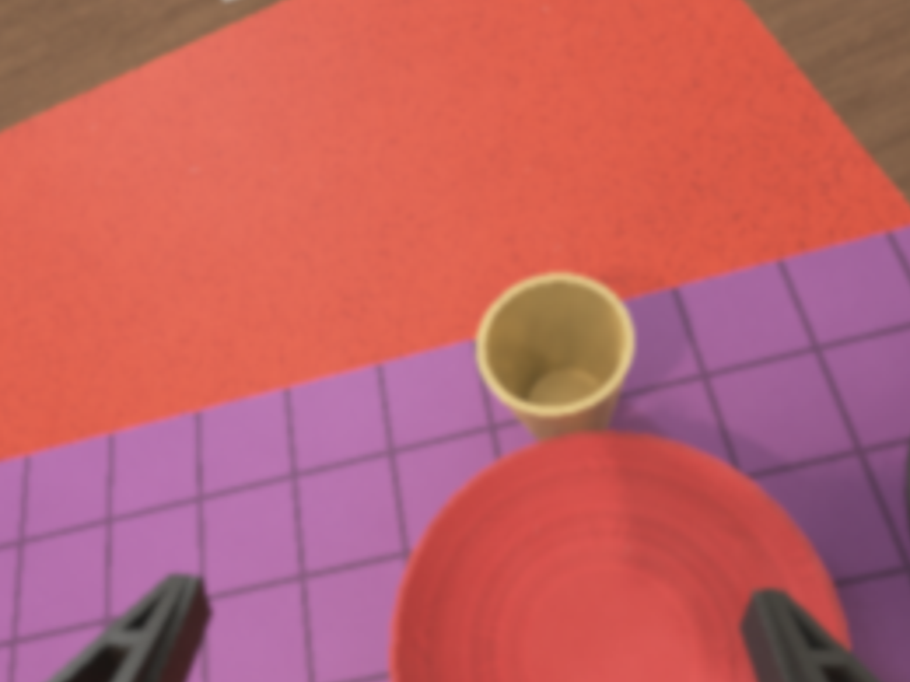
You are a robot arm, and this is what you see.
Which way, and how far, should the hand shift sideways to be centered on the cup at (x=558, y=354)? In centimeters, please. Right: 3.9 centimeters.
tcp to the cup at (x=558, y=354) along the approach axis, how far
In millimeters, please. 234 millimeters.
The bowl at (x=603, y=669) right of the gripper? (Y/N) Y.
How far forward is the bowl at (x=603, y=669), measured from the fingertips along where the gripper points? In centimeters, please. 11.0 centimeters.
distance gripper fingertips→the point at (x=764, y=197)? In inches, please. 13.9 inches.
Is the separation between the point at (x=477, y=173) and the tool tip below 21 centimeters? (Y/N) N.
